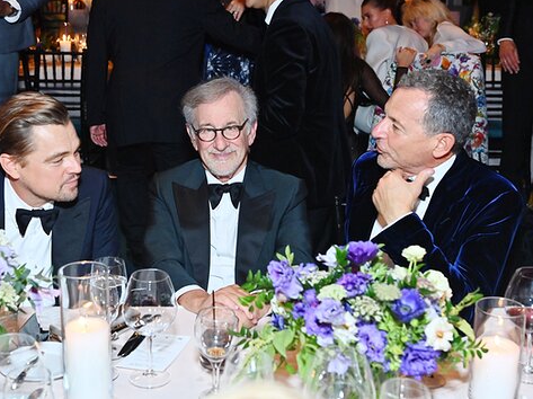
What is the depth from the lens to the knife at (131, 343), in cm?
188.4
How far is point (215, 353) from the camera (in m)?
1.657
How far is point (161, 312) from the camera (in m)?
1.821
